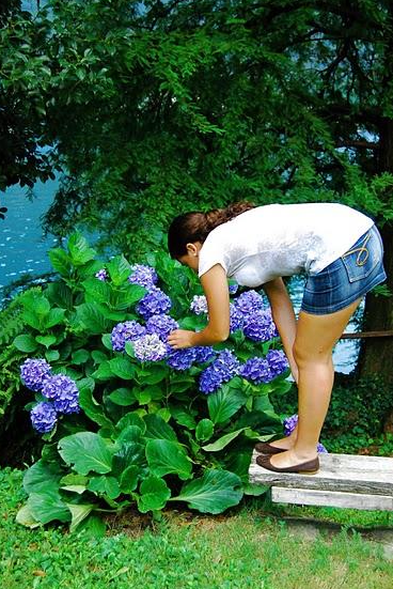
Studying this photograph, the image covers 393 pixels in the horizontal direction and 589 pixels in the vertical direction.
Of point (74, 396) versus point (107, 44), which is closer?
point (74, 396)

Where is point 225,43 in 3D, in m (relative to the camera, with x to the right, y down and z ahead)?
(0.21, -1.78, 5.48)

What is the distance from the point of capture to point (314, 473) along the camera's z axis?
3.51m

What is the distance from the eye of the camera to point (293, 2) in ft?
19.6

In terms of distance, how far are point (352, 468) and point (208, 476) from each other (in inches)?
26.9

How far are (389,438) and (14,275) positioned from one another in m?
9.62

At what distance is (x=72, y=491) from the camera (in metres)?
3.63

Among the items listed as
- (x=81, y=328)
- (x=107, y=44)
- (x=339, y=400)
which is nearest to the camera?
(x=81, y=328)

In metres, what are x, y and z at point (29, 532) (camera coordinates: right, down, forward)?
(-0.76, 1.08, 3.48)

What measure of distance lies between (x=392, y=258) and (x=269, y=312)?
12.5ft

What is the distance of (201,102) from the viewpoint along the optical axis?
19.5ft

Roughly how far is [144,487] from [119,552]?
34 centimetres

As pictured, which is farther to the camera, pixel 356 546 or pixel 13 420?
pixel 13 420

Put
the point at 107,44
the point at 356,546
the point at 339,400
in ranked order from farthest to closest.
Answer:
the point at 339,400 > the point at 107,44 > the point at 356,546

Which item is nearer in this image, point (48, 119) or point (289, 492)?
point (289, 492)

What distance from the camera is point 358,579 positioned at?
3102mm

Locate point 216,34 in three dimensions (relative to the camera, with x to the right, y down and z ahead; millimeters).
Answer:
(147, -1931, 5754)

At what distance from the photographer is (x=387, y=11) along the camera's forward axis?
20.7 feet

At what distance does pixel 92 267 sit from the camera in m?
4.33

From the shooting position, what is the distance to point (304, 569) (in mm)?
3160

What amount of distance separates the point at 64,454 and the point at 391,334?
4.85 meters

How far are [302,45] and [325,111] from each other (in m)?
0.62

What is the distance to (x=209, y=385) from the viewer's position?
12.5 ft
